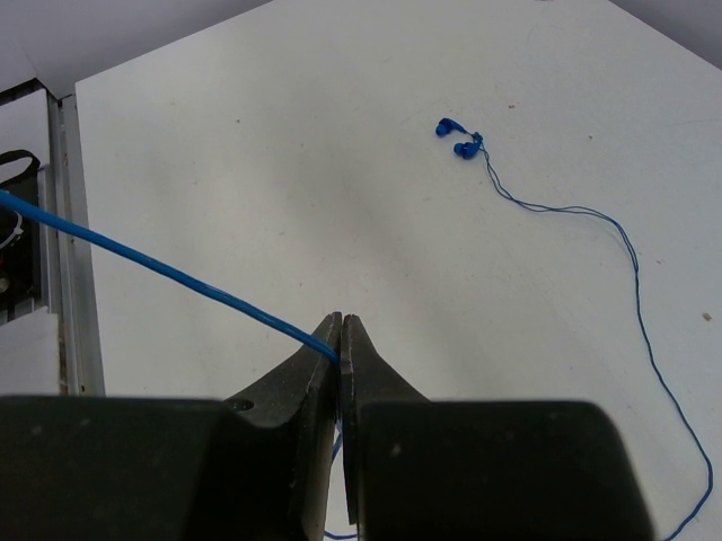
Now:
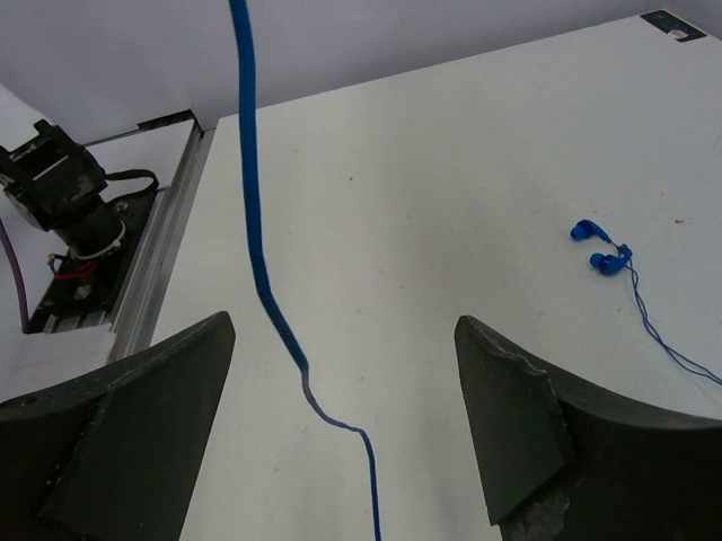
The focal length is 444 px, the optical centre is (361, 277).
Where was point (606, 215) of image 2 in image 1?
[459, 112]
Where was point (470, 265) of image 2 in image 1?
[364, 174]
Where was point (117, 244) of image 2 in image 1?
[19, 231]
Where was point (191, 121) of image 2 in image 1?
[41, 91]
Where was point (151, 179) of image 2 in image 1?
[30, 159]
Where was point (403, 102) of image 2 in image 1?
[265, 37]
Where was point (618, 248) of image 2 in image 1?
[472, 136]
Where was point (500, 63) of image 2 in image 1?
out of view
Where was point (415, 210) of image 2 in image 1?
[305, 138]
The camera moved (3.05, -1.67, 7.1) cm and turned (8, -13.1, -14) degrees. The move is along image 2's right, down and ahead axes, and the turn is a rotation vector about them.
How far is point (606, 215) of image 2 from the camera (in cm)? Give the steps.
Match in image 1: (459, 112)
Lens distortion: small
Without the rotation = (459, 112) rotated by (-8, 13.1, 14) degrees = (599, 210)
Parallax in x = 599 - 606 = -7 px, too small to triangulate
Depth: about 40.4 cm
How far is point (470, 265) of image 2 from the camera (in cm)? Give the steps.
Match in image 1: (364, 174)
Lens distortion: small
Without the rotation = (364, 174) rotated by (-8, 13.1, 14) degrees = (483, 251)
Parallax in y = 251 - 265 = -14 px
Pixels from centre = 251 - 277 = -26 px
Depth = (focal length * move down - pixels from centre * move ahead) / parallax = (444 * (-1.67) - (-26) * 7.1) / (-14) = (-741.48 - (-184.6)) / (-14) = -556.88 / (-14) = 39.8 cm
